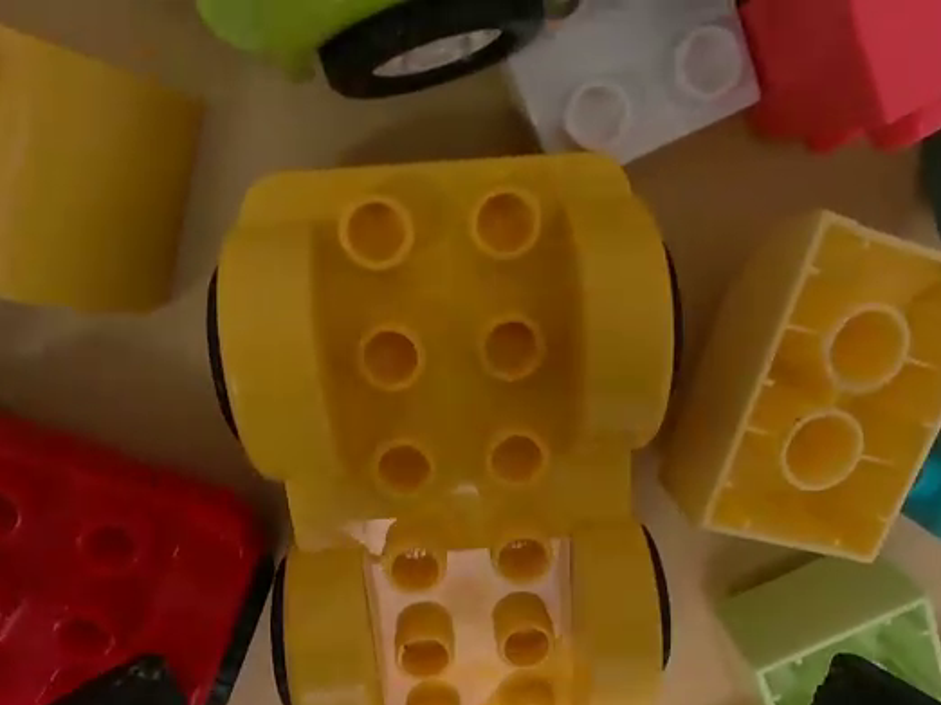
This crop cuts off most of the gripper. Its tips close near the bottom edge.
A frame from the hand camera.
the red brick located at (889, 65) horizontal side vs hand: right
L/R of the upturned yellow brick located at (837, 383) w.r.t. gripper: right
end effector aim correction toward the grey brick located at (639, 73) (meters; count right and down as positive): [0.020, -0.076]
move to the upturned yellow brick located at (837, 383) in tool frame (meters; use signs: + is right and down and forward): [0.050, -0.035, 0.026]
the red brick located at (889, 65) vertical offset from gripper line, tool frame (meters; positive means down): -0.076
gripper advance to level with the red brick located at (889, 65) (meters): 0.020
